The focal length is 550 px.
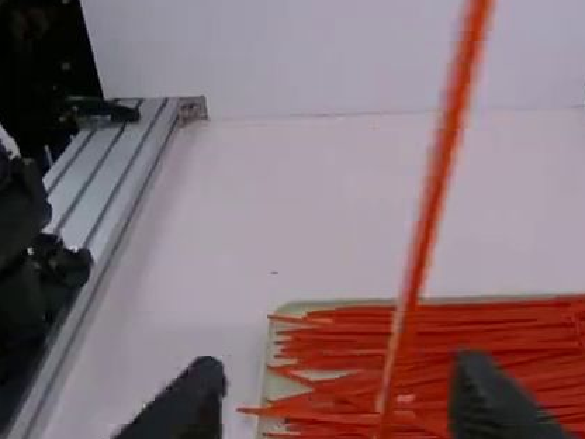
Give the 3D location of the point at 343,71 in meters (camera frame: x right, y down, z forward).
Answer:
(0.079, -0.227, 0.828)

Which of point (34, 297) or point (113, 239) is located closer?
point (34, 297)

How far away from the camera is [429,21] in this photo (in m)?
0.78

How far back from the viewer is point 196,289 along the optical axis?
1.877ft

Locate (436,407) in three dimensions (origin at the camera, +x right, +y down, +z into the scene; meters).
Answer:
(0.113, 0.146, 0.431)

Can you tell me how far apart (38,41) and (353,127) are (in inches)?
50.07

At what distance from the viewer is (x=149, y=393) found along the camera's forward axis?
475 mm

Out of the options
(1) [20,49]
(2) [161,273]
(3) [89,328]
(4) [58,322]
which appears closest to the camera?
(4) [58,322]

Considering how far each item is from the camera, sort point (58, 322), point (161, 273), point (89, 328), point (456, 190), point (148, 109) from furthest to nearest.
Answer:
point (148, 109), point (456, 190), point (161, 273), point (89, 328), point (58, 322)

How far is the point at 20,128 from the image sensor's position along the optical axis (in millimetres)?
1721

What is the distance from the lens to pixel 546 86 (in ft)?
2.74

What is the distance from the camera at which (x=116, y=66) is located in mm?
844

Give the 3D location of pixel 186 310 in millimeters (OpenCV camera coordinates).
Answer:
(-101, 87, 549)

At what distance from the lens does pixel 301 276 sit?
0.58 metres

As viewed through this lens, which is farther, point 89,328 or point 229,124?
point 229,124

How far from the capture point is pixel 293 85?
846 millimetres

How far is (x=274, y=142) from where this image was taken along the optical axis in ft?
2.67

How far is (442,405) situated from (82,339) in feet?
1.05

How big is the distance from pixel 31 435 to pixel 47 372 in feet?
0.15

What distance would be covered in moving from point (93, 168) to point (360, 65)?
407mm

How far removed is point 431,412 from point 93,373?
28.5 cm

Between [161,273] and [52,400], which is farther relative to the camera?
[161,273]

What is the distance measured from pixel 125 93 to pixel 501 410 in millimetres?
877
